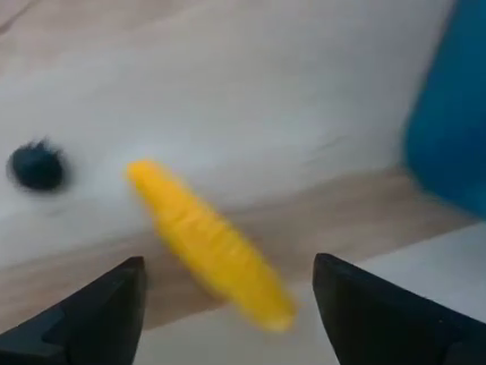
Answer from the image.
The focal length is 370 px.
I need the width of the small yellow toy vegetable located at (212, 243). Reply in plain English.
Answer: The breadth of the small yellow toy vegetable located at (212, 243) is about 17 millimeters.
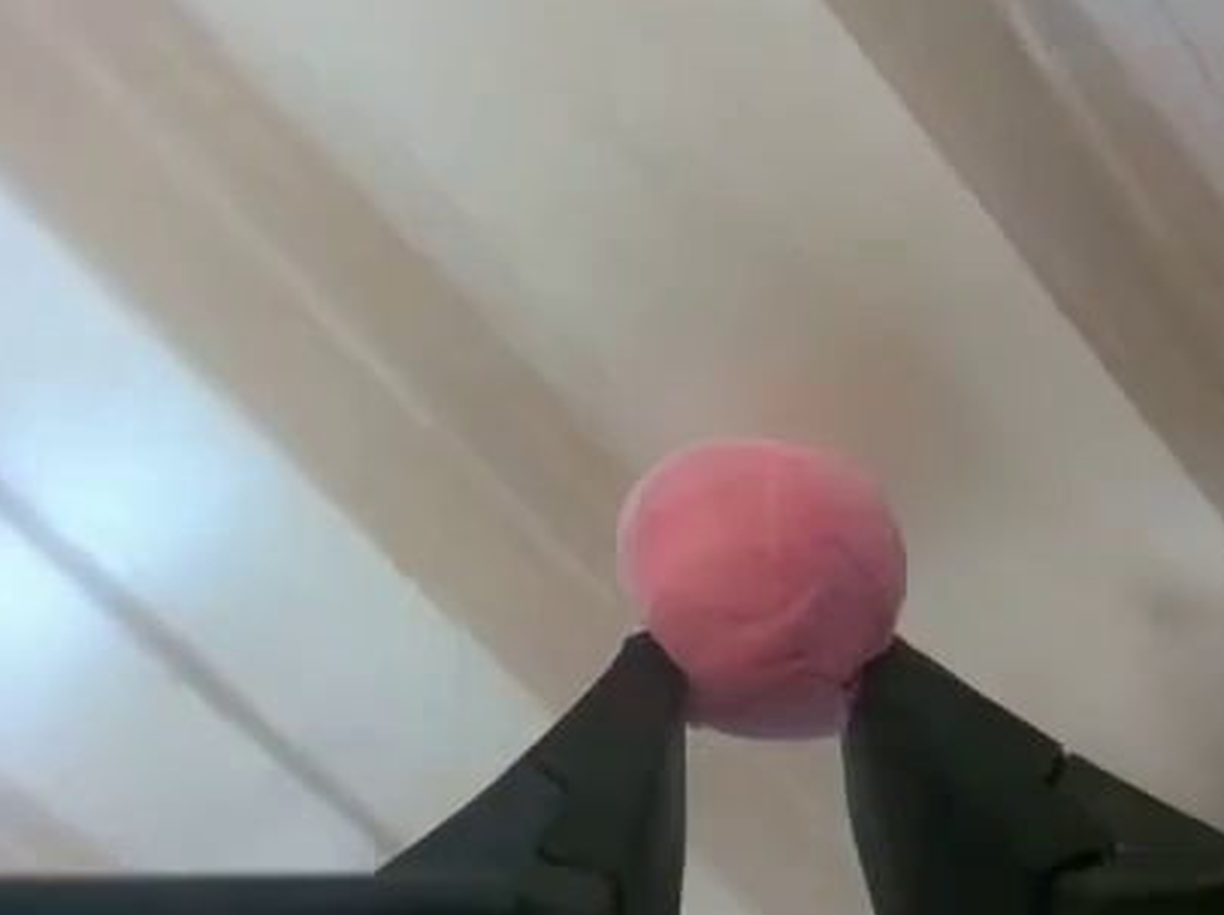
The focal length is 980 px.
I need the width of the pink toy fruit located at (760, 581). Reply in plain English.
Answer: The breadth of the pink toy fruit located at (760, 581) is about 28 millimeters.
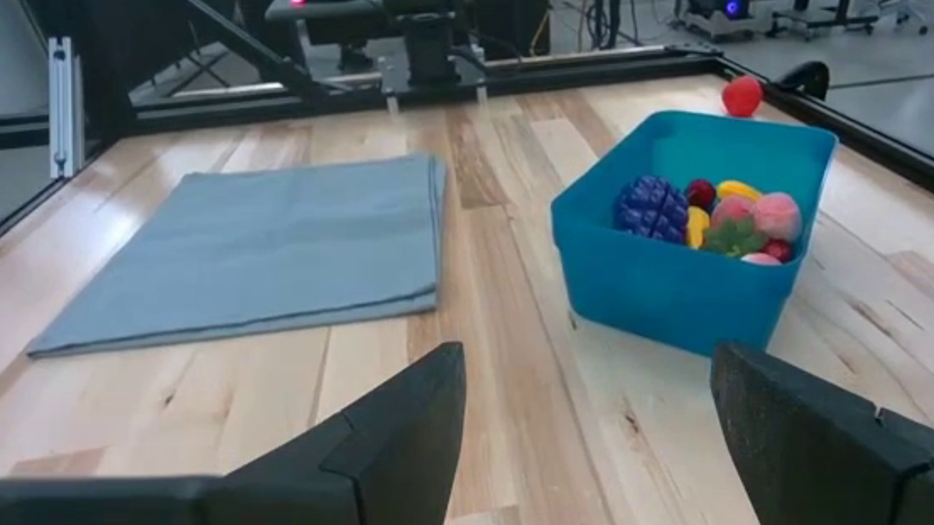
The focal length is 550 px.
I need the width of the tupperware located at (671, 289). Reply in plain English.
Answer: The breadth of the tupperware located at (671, 289) is about 154 millimeters.
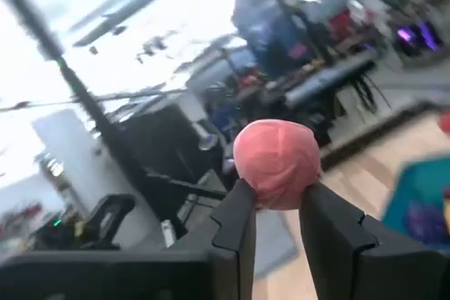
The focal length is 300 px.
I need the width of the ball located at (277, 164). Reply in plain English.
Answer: The breadth of the ball located at (277, 164) is about 30 millimeters.
